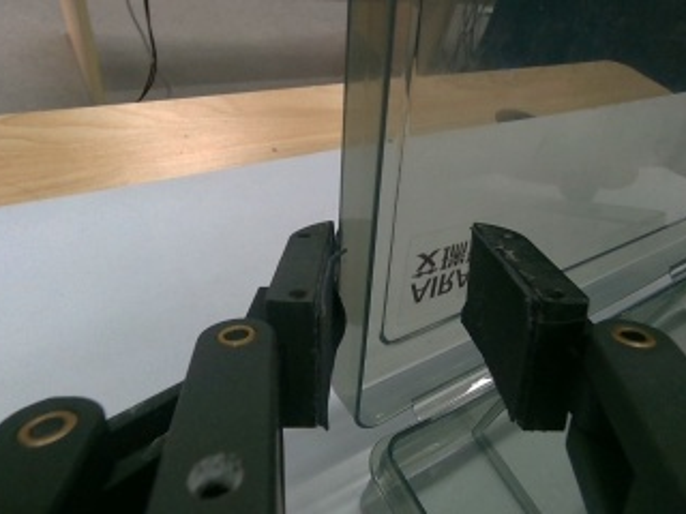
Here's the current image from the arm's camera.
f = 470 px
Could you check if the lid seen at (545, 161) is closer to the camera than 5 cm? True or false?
false
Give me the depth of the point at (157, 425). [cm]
6.8 cm
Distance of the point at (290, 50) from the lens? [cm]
171.7 cm
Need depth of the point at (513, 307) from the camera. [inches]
3.1 in
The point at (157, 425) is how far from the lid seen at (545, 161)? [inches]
4.4 in
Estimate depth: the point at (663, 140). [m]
0.165 m
